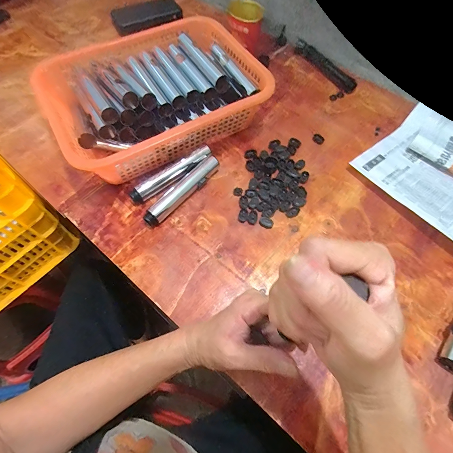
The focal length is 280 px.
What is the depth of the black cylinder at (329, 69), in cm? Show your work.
Edge pixels: (296, 41), (353, 91)
Physical span ~ 15.8 cm
Apparent span = sqrt((353 - 296)**2 + (91 - 41)**2) = 76 px
Depth = focal length * physical span / apparent span = 280 * 15.8 / 76 = 58.2 cm
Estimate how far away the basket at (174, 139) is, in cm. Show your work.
Edge pixels: (58, 146), (256, 58)
Physical span ~ 37.8 cm
Apparent span = sqrt((256 - 58)**2 + (146 - 58)**2) = 217 px
Depth = focal length * physical span / apparent span = 280 * 37.8 / 217 = 48.8 cm
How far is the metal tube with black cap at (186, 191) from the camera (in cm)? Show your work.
Edge pixels: (146, 222), (217, 160)
Physical span ~ 15.1 cm
Apparent span = sqrt((217 - 146)**2 + (222 - 160)**2) = 94 px
Depth = focal length * physical span / apparent span = 280 * 15.1 / 94 = 45.0 cm
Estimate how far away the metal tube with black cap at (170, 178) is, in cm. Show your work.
Edge pixels: (131, 199), (209, 148)
Physical span ~ 15.2 cm
Apparent span = sqrt((209 - 131)**2 + (199 - 148)**2) = 93 px
Depth = focal length * physical span / apparent span = 280 * 15.2 / 93 = 45.8 cm
